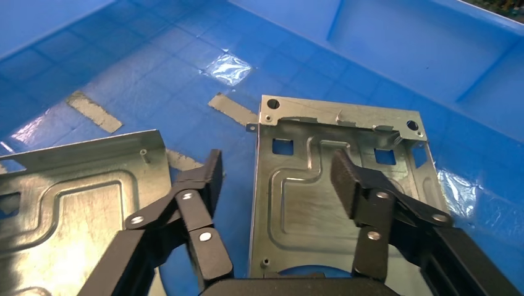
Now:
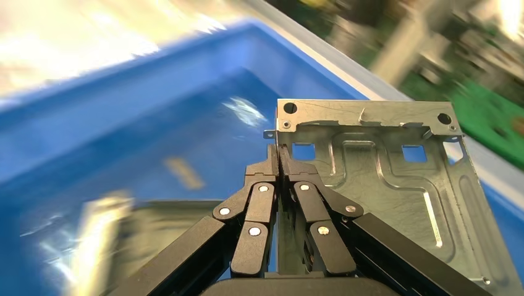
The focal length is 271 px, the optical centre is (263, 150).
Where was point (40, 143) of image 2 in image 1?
out of view
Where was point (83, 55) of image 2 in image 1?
out of view
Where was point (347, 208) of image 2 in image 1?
on the gripper
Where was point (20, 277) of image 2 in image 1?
out of view
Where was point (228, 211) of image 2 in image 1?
on the gripper
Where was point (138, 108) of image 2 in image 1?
out of view
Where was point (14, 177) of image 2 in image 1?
out of view
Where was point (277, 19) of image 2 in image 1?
out of view
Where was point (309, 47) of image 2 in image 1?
out of view
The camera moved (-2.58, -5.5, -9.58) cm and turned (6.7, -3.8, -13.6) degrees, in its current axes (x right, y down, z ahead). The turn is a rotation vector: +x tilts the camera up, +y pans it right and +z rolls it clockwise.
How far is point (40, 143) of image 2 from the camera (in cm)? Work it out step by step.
In image 1: out of view, so can't triangulate
Depth ~ 25.1 cm
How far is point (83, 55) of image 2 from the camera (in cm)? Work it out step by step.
In image 1: out of view, so can't triangulate
Depth ~ 36.8 cm
